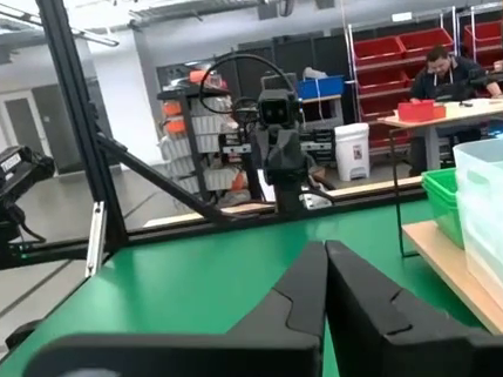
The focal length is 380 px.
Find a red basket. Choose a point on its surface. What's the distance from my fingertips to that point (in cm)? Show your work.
Where the fingertips would meet: at (322, 255), depth ≈ 10.9 cm
Red basket: at (381, 51), depth ≈ 401.1 cm
Forward = object depth - fingertip depth = 401.1 - 10.9 = 390.2 cm
Right of the fingertips ≈ 100.3 cm
Down from the fingertips ≈ -149.1 cm
Distance = √(forward² + right² + down²) = √(390.2² + 100.3² + (-149.1)²) = 429.6 cm
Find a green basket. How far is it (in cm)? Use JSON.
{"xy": [439, 180], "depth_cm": 49.0}
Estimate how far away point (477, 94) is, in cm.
306.5
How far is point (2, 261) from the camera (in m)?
0.77
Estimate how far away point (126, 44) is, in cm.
439.0
